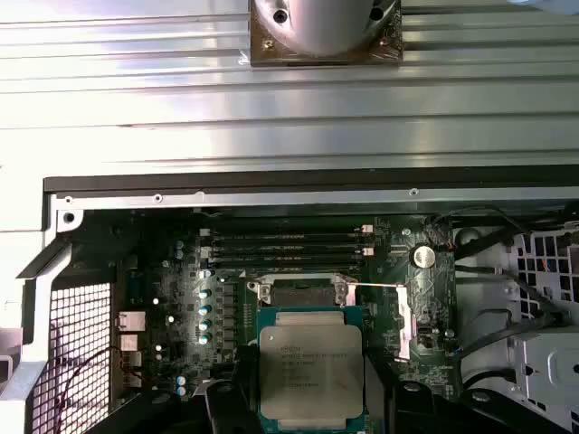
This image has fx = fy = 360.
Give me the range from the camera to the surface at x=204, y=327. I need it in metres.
Somewhere near 0.327 m.
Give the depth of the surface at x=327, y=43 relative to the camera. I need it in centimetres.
Maybe 34.5 cm.
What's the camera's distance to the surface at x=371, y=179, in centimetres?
I'd estimate 19.2 cm.
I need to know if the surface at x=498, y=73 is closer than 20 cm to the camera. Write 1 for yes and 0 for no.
0
